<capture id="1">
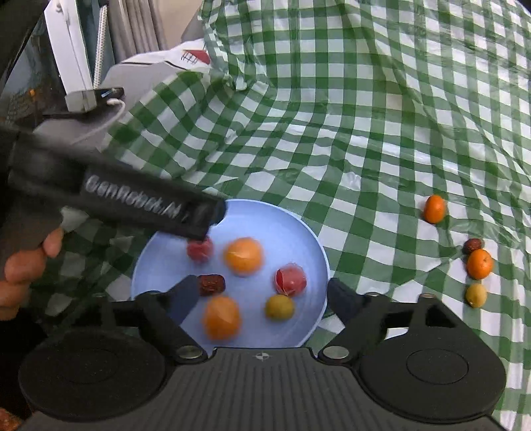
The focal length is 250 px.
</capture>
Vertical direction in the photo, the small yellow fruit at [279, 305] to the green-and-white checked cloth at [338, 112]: up.
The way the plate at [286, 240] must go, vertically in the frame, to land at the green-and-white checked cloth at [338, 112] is up.
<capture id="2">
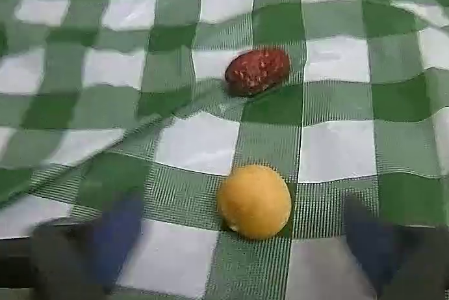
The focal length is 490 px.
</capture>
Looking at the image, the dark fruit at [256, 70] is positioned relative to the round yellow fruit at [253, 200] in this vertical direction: up.
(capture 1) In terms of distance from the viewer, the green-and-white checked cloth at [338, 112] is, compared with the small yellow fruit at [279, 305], farther.
